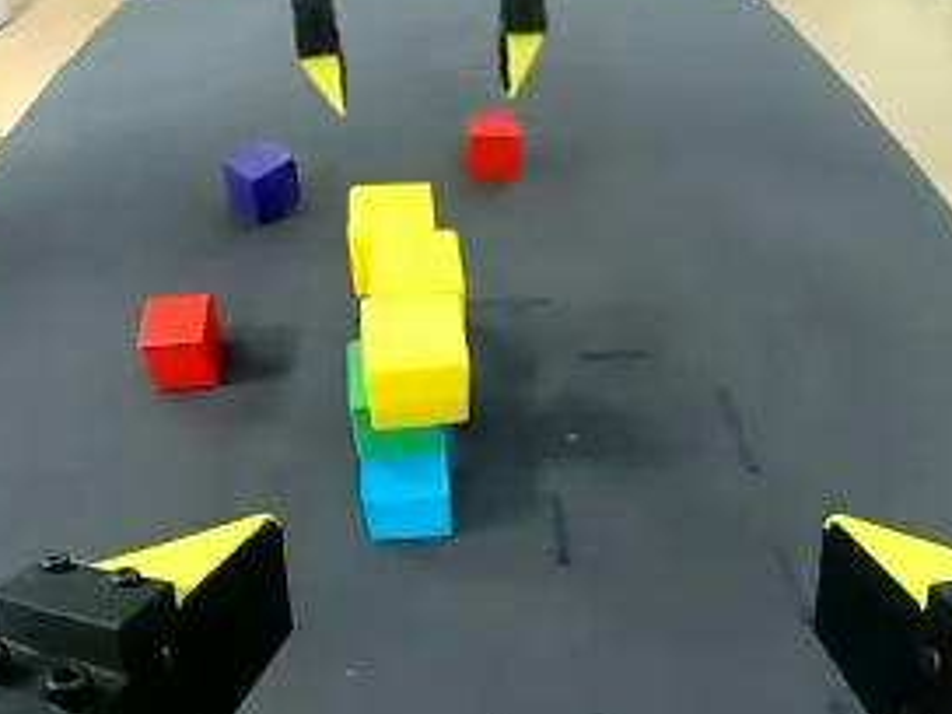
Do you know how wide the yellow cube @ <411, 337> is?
2.9 centimetres

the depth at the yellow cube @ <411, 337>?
21.3 centimetres

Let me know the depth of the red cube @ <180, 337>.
27.5 centimetres

